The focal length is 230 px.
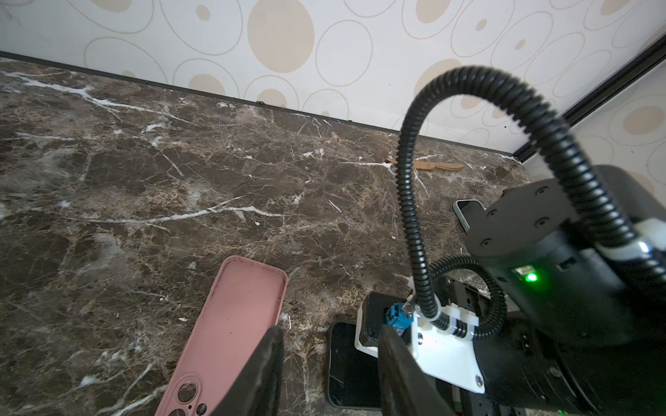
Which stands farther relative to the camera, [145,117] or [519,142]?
[519,142]

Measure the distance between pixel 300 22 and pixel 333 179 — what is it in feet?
0.762

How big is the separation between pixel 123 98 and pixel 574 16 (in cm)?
76.8

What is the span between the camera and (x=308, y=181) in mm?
364

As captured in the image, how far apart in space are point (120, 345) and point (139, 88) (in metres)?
0.325

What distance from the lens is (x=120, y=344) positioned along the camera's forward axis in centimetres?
20.0

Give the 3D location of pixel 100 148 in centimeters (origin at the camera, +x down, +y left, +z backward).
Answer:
(-6.6, 27.4, -27.8)

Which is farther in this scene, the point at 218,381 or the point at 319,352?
the point at 319,352

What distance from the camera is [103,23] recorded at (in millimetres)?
316

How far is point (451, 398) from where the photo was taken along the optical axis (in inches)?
6.72

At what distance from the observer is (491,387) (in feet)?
0.538

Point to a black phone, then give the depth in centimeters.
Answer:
[351,363], 25.4 centimeters

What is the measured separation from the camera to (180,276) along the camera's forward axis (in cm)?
24.1

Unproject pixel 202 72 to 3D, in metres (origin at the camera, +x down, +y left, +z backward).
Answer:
(-0.210, 0.213, -0.389)

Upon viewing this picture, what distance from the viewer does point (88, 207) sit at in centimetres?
24.3

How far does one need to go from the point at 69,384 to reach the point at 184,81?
39.3 centimetres

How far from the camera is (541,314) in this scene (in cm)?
12.1
